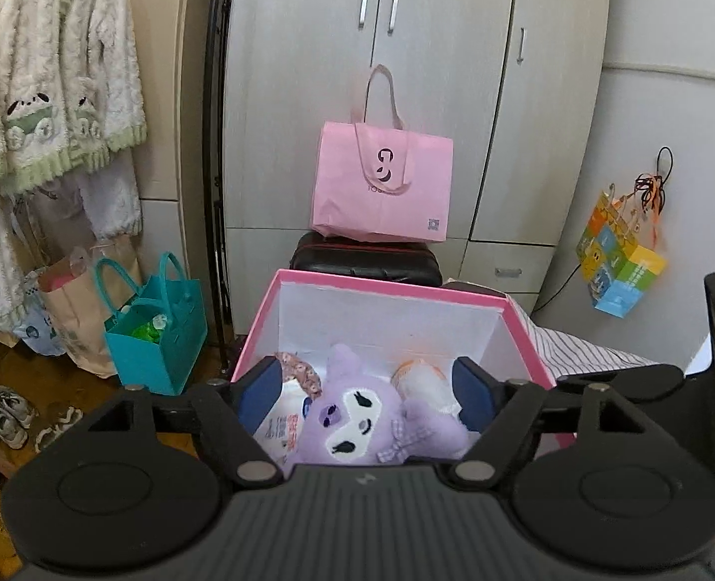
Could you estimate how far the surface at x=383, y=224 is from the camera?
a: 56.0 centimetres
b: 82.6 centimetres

b: 82.6 centimetres

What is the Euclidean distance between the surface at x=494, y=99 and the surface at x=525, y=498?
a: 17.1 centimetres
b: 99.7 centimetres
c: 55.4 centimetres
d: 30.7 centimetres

b: 99.7 centimetres

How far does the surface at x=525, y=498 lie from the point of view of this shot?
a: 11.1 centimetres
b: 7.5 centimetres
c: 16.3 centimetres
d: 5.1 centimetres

d: 5.1 centimetres

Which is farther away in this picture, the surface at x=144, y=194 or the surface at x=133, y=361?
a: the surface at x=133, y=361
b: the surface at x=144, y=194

b: the surface at x=144, y=194

